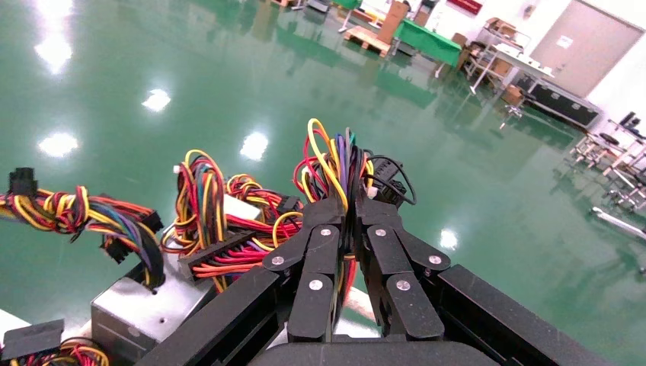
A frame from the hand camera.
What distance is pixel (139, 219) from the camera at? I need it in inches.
11.5 inches
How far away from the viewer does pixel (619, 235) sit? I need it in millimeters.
3589 millimeters
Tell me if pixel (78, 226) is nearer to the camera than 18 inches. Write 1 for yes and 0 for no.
1
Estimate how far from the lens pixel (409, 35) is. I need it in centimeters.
500.0 centimeters
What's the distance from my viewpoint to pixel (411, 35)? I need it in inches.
196.7 inches
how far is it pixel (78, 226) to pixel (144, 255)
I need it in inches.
2.2 inches
